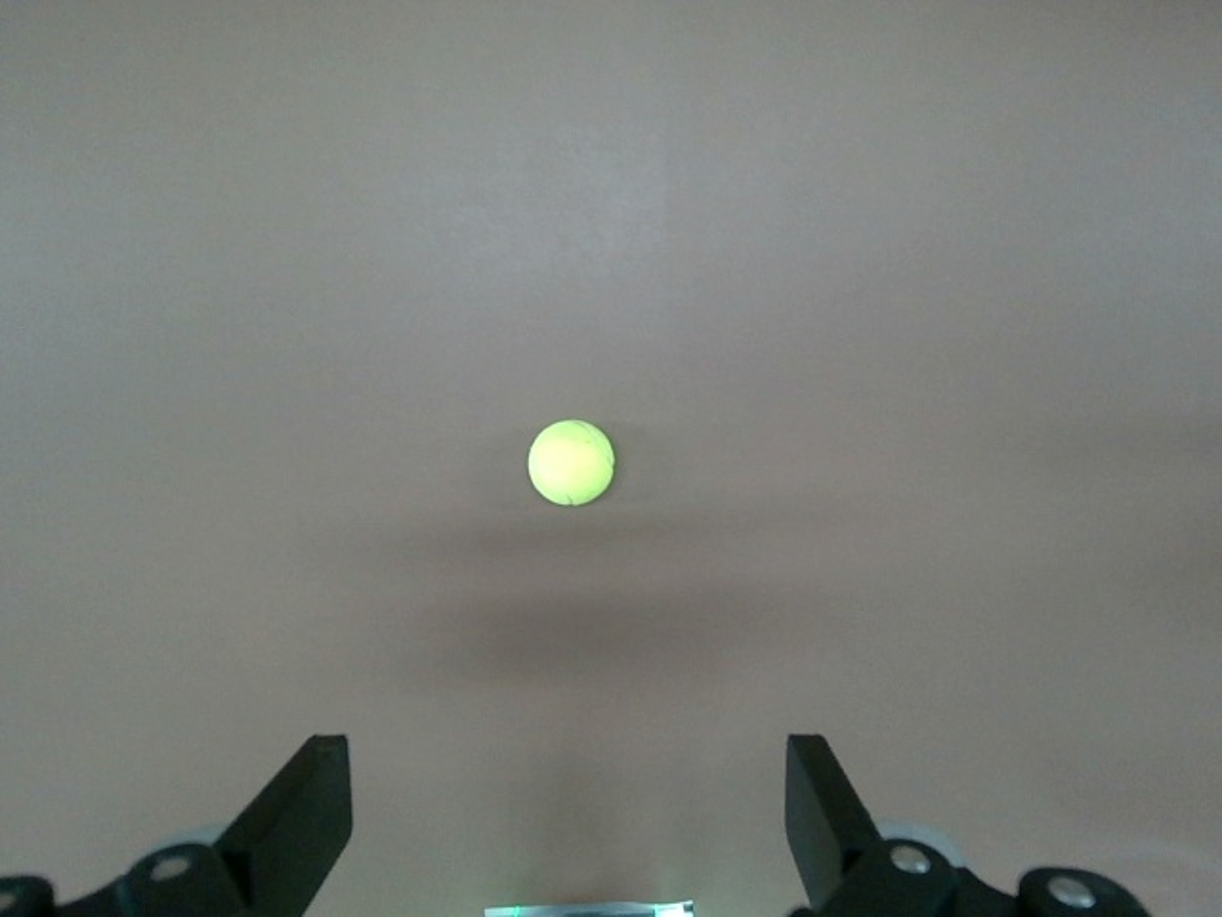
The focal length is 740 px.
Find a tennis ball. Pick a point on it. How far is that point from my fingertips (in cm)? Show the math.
Where the fingertips would meet: at (570, 746), depth ≈ 16.4 cm
Tennis ball: at (569, 461), depth ≈ 56.1 cm
Forward = object depth − fingertip depth = 56.1 − 16.4 = 39.7 cm
Right of the fingertips ≈ -2.5 cm
Down from the fingertips ≈ -6.6 cm
Straight-line distance = √(forward² + right² + down²) = √(39.7² + (-2.5)² + (-6.6)²) = 40.3 cm
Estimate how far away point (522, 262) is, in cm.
57.5
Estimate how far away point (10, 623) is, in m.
0.624
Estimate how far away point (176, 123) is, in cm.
55.3
